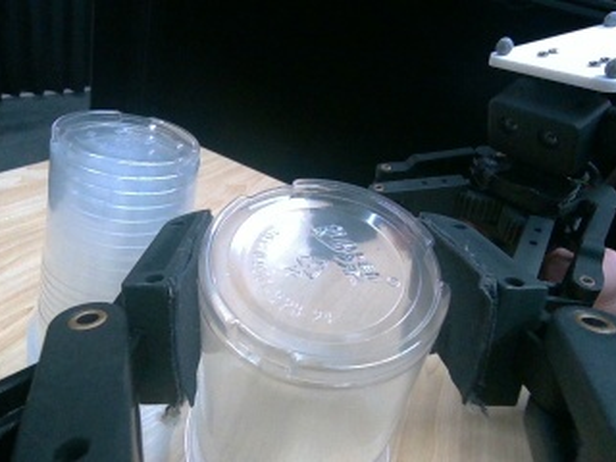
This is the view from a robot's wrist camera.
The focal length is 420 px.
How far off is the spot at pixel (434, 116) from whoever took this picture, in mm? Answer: Roughly 1005 mm.
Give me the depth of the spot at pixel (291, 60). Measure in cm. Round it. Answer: Roughly 110 cm.
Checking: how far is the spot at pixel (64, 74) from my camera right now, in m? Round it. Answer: Roughly 2.24 m.
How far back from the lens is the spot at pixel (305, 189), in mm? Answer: Roughly 116 mm.
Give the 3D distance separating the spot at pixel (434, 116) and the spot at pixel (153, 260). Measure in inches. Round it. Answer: Roughly 40 in.
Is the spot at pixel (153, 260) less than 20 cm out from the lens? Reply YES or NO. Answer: YES.
